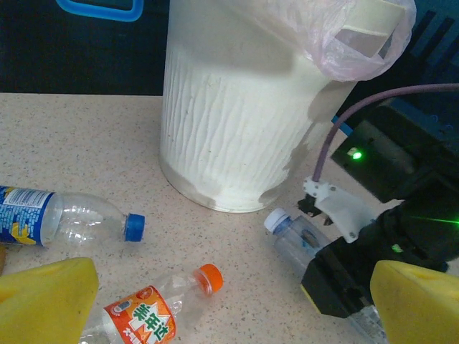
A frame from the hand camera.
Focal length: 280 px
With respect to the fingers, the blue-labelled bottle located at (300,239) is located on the right.
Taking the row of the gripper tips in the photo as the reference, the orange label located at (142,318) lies below it.
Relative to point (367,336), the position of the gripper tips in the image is higher.
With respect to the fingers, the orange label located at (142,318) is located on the left.
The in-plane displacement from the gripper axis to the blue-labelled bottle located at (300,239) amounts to 8.2 cm right and 15.8 cm down.
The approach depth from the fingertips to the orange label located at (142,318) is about 7.7 cm.
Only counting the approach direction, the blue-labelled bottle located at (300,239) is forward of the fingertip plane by 20.2 cm.
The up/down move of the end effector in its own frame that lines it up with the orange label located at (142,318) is 13.6 cm down.
